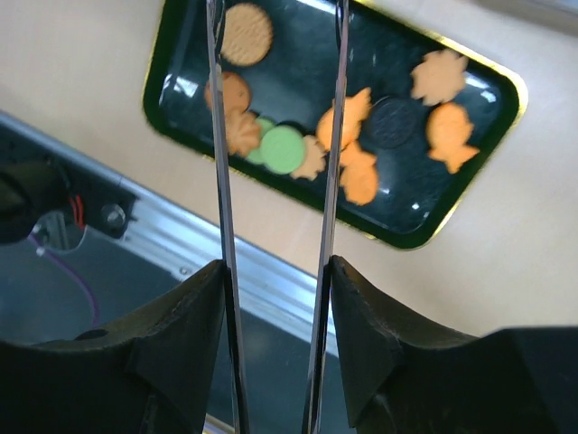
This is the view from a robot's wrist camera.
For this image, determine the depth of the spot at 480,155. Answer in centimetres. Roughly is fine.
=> 32 centimetres or so.
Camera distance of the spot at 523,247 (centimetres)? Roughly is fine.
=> That's 36 centimetres.
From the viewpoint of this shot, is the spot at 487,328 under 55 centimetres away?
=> yes
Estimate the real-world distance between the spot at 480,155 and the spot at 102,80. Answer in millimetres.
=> The distance is about 374 millimetres.
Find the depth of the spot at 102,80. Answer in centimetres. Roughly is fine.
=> The depth is 36 centimetres.
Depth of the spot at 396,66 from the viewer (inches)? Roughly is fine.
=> Around 12 inches.
